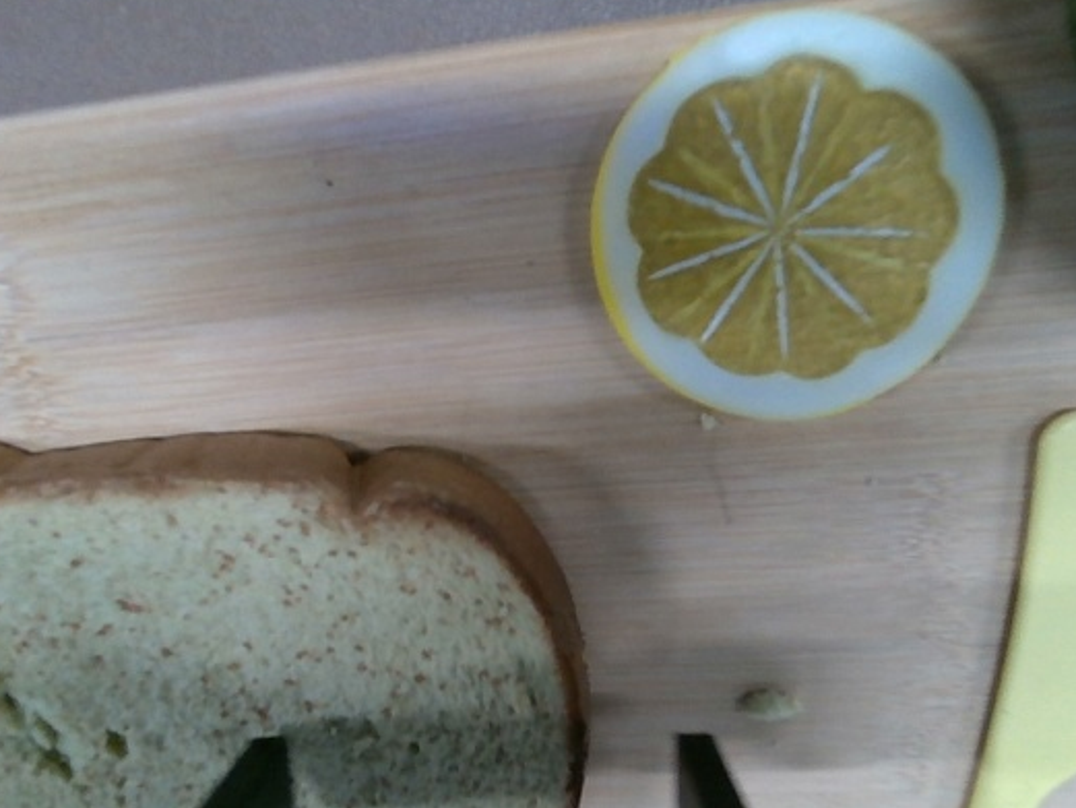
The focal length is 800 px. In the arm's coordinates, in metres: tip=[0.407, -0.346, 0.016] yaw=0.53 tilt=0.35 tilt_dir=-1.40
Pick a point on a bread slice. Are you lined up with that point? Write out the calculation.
Bread slice: pixel (108, 614)
Where the gripper would land: (484, 759)
Offset right in the image ≈ -0.067 m
Offset up in the image ≈ 0.037 m
Image right, in the arm's axes = (cos(yaw), sin(yaw)) = (cos(0.53), sin(0.53)) = (0.863, 0.506)
Image up, in the arm's axes = (-sin(yaw), cos(yaw)) = (-0.506, 0.863)
Move = offset right * image right + offset up * image up = -0.067 * (0.863, 0.506) + 0.037 * (-0.506, 0.863) = (-0.077, -0.002) m
Goal = tip + move = (0.407, -0.346) + (-0.077, -0.002) = (0.330, -0.348) m
Distance to move = sqrt((-0.077)^2 + (-0.002)^2) = 0.077 m
Lined up (within 0.02 m)? 0.077 >= 0.02, so no
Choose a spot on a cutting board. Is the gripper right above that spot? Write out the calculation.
Cutting board: pixel (341, 253)
Where the gripper would land: (484, 759)
Offset right in the image ≈ -0.021 m
Offset up in the image ≈ 0.100 m
Image right, in the arm's axes = (cos(yaw), sin(yaw)) = (cos(0.53), sin(0.53)) = (0.863, 0.506)
Image up, in the arm's axes = (-sin(yaw), cos(yaw)) = (-0.506, 0.863)
Move = offset right * image right + offset up * image up = -0.021 * (0.863, 0.506) + 0.100 * (-0.506, 0.863) = (-0.069, 0.076) m
Goal = tip + move = (0.407, -0.346) + (-0.069, 0.076) = (0.338, -0.270) m
Distance to move = sqrt((-0.069)^2 + 0.076^2) = 0.103 m
Lined up (within 0.02 m)? 0.103 >= 0.02, so no
